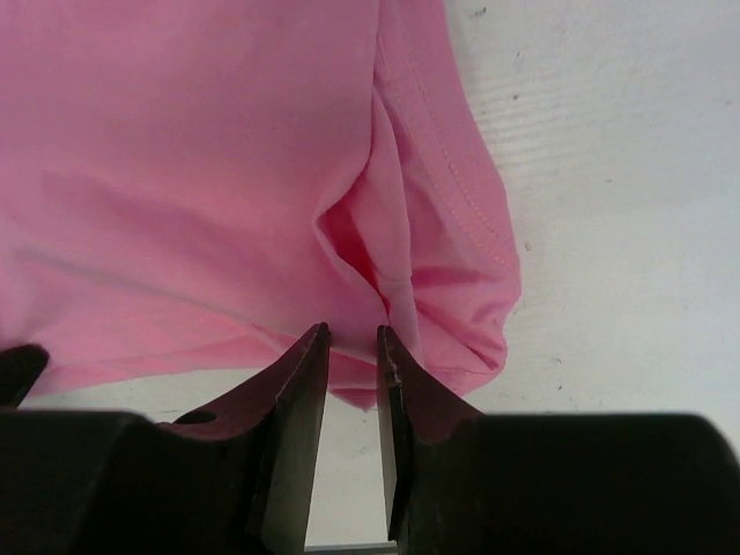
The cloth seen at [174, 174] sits 84 mm from the gripper's fingertips.
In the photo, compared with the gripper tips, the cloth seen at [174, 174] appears higher.
